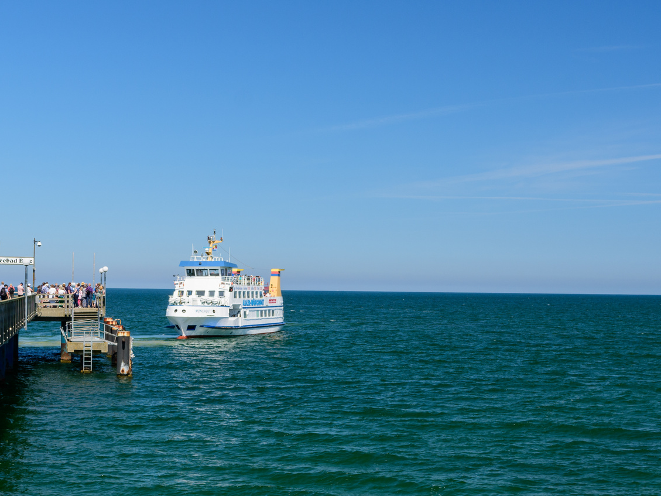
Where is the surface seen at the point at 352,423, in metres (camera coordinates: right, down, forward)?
(0.77, 6.25, 24.67)

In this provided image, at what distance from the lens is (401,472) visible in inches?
718

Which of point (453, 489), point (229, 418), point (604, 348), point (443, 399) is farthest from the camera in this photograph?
point (604, 348)

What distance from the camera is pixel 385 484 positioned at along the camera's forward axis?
17.1m

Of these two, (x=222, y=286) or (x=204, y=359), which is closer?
(x=204, y=359)

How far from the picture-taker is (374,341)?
64.7m

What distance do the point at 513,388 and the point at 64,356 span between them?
24.5 m

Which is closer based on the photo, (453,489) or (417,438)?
(453,489)

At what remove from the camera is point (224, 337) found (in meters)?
58.9

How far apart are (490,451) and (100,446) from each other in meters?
11.6

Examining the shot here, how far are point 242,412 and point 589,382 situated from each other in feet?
63.7

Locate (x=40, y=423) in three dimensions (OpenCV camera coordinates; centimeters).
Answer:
(-987, 597, 2349)

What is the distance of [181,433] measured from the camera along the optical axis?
74.9 feet

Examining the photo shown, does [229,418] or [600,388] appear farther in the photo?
[600,388]

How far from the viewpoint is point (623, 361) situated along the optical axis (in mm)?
47200

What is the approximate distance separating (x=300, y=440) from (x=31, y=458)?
7.80 metres

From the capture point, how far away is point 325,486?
670 inches

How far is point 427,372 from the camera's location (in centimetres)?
3982

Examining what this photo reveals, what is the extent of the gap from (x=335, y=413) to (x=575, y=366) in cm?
2278

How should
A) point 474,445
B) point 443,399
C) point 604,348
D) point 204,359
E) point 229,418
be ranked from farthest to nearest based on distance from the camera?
point 604,348
point 204,359
point 443,399
point 229,418
point 474,445

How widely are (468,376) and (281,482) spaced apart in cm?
2257

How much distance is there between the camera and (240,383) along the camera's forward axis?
34977 millimetres

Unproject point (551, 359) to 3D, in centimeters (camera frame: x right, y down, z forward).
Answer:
(1516, 768, 4812)
